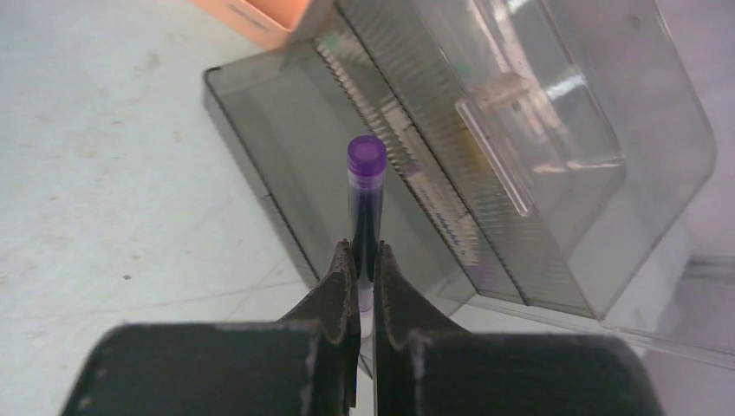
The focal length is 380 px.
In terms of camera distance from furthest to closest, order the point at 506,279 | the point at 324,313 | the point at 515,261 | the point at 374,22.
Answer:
the point at 506,279
the point at 515,261
the point at 374,22
the point at 324,313

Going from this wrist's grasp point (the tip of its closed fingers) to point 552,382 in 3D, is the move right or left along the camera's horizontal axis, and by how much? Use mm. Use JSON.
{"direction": "right", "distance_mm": 17}

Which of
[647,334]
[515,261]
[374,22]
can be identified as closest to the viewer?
[374,22]

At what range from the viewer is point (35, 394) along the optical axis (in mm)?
227

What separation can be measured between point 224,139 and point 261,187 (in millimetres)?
61

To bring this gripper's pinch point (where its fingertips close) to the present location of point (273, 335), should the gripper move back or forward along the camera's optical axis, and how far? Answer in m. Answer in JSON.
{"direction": "back", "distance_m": 0.116}

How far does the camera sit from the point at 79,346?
238mm

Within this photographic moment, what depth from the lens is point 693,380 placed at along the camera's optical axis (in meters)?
0.472

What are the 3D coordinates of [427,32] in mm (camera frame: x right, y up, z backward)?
(27, 84, -178)

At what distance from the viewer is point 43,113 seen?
0.238m

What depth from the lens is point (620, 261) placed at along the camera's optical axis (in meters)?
0.226

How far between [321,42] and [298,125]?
0.076m

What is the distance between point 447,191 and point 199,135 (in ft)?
0.610

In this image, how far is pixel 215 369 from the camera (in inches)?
1.23

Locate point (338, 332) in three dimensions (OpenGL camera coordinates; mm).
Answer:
(-6, -22, -67)

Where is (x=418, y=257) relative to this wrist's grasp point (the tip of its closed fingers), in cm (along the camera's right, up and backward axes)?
(4.6, -2.9, -19.9)

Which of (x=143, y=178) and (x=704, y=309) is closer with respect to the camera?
(x=143, y=178)

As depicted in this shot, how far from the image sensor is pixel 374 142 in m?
0.089

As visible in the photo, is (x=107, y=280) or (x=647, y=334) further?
(x=647, y=334)

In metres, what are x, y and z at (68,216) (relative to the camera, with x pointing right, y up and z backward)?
(-0.196, -0.005, -0.240)

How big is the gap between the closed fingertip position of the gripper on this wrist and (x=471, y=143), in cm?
9.2

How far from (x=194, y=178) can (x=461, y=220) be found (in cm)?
19.5

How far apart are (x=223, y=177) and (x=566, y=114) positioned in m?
0.268

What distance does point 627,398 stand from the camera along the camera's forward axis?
0.098 feet

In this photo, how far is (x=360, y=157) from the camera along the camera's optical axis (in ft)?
0.289

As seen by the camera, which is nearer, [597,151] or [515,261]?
[515,261]

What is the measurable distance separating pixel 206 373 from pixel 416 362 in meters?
0.018
